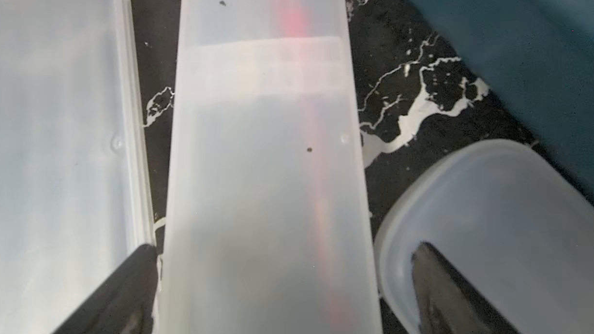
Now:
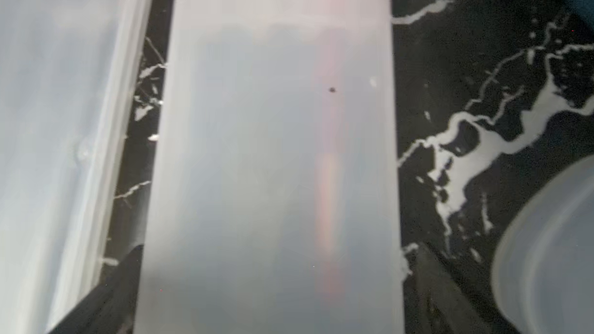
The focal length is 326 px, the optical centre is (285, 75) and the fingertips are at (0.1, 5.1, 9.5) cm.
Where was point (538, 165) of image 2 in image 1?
[412, 160]
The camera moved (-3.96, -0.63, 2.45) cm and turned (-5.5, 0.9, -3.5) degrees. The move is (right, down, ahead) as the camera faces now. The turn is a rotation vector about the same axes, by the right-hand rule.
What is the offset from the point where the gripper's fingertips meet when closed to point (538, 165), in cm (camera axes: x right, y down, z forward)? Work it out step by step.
Match in image 1: (412, 160)
Lens distortion: small
Corrected for the turn = (412, 160) rotated by (5.5, -0.9, 3.5) degrees = (399, 134)
Disparity in x = 399 - 538 = -139 px
Pixels from centre = 399 - 285 = 114 px
Depth = (focal length × move right - pixels from centre × move ahead) / disparity = (326 × (-3.96) - 114 × 2.45) / (-139) = (-1290.96 - 279.3) / (-139) = -1570.26 / (-139) = 11.3 cm
Right of the camera ≈ 8.8 cm
Down from the camera ≈ 2.9 cm
Offset = (right, down, depth) - fingertips = (8.8, 2.9, 11.3) - (0.1, 5.1, 9.5) = (8.7, -2.2, 1.8) cm
If I closed now, would that point be between the fingertips? no
